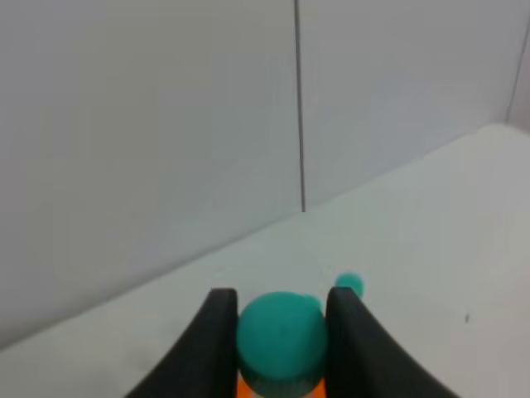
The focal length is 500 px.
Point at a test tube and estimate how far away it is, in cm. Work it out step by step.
Location: (281, 336)
Opposite edges: (237, 344), (327, 344)
Size in pixels = 327 - 237 = 90 px
Physical size: about 1.8 cm
Distance = focal length * physical size / size in pixels = 500 * 1.8 / 90 = 10.0 cm
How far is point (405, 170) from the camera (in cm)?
75.3
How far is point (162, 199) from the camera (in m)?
0.528
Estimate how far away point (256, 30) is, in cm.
48.4
